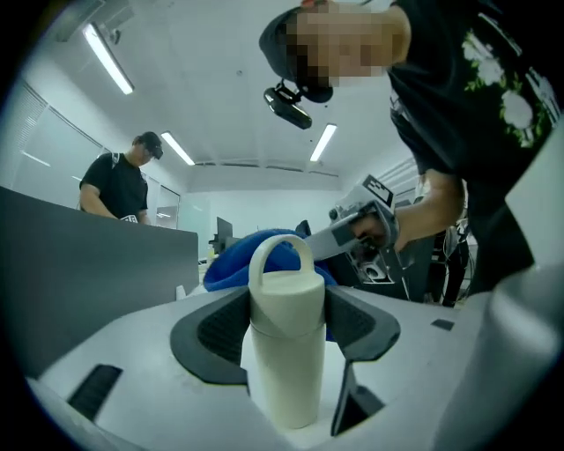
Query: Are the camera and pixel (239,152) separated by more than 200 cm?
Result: yes
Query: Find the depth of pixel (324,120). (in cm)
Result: The camera is 227.1 cm from pixel (324,120).
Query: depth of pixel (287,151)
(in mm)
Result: Around 3377 mm.
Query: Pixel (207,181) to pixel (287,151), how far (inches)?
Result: Close to 99.5 in.
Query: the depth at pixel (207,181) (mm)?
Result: I'd estimate 3612 mm.
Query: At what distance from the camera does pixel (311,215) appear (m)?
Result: Looks like 3.919 m.
